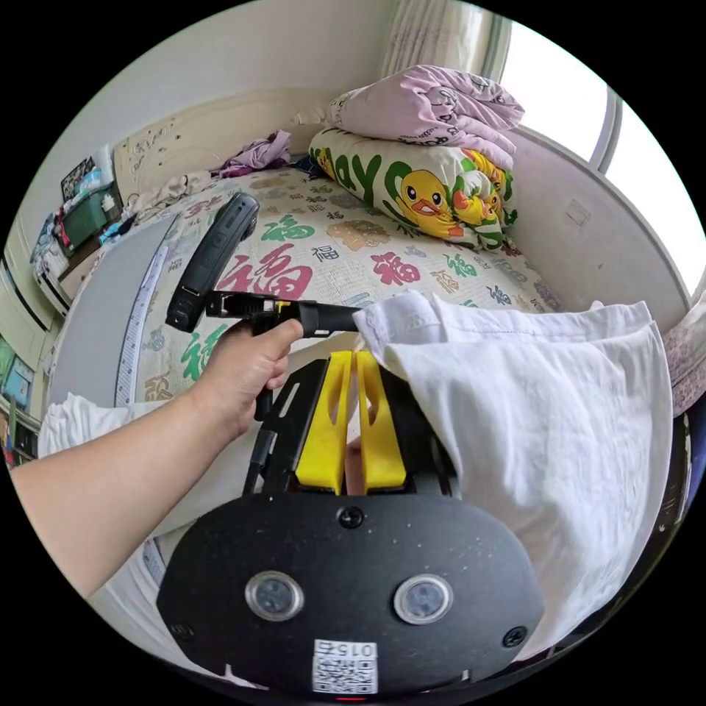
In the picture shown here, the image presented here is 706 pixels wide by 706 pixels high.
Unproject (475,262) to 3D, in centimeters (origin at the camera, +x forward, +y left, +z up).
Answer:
(65.9, -46.1, 36.8)

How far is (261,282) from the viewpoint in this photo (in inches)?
18.14

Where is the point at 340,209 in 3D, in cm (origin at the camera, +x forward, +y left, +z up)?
(72.2, 5.6, 61.3)

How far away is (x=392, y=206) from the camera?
62.0 centimetres

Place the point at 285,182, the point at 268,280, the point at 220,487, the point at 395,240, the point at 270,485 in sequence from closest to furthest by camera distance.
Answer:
the point at 270,485 < the point at 220,487 < the point at 268,280 < the point at 395,240 < the point at 285,182

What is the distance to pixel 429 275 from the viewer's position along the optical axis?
559 millimetres

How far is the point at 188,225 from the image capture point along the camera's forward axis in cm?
61.5

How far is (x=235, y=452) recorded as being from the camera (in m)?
0.279

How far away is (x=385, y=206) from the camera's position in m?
0.652

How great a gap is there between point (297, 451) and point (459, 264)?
2.517ft

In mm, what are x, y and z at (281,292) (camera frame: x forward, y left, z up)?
(449, 168, 155)

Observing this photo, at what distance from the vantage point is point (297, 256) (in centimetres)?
52.5

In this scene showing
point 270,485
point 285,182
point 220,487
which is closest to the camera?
point 270,485

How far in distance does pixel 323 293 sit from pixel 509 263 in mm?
864

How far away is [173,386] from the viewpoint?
31.1 cm

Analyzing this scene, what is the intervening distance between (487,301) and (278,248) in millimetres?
652

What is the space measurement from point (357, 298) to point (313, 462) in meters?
0.440

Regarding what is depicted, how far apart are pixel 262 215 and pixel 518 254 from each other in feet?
4.036

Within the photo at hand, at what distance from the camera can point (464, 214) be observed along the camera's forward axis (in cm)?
53.7

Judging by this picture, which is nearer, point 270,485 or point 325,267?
point 270,485

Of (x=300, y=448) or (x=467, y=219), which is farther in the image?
(x=467, y=219)

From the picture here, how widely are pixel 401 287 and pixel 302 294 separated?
24.8cm
